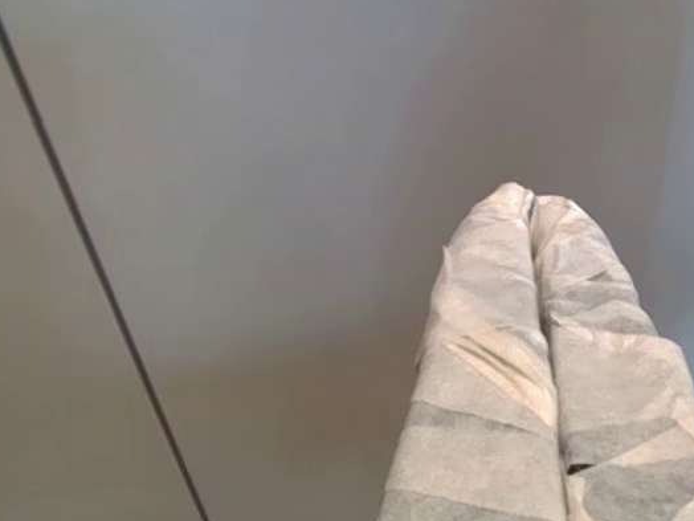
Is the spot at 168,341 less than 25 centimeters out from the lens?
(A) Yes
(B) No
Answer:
B
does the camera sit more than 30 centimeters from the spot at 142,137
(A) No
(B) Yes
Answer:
B
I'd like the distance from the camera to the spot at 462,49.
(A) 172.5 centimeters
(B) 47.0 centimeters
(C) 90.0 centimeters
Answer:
B
